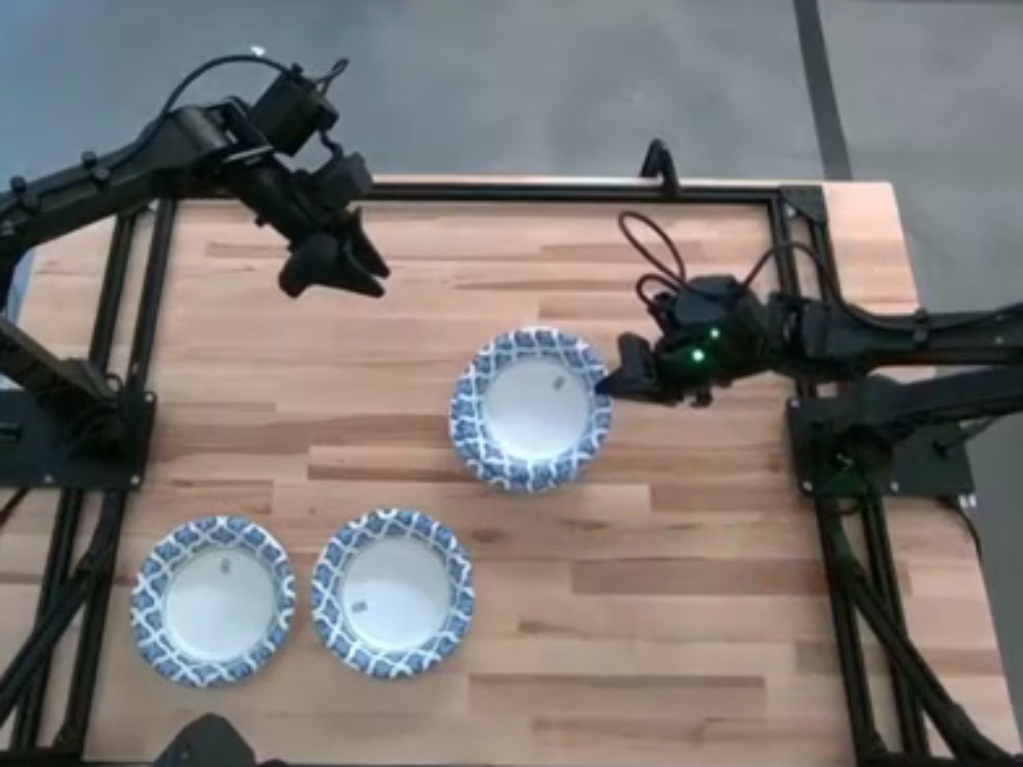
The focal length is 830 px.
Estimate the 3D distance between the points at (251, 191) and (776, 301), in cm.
53.0
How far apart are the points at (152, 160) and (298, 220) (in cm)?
15.4
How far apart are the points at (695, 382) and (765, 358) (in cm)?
9.7
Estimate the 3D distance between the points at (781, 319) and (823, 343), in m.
0.045
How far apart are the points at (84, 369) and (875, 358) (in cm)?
81.5
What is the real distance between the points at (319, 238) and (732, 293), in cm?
39.7
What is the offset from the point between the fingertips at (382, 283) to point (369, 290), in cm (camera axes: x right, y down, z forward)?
-1.1, 0.9, -2.4
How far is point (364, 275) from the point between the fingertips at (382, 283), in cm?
4.2
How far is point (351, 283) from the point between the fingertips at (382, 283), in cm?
4.5
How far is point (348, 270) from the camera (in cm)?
84.7
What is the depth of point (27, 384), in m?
0.826
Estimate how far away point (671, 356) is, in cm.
89.5
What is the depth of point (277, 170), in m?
0.822
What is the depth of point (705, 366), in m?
0.870
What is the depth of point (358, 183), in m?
0.813
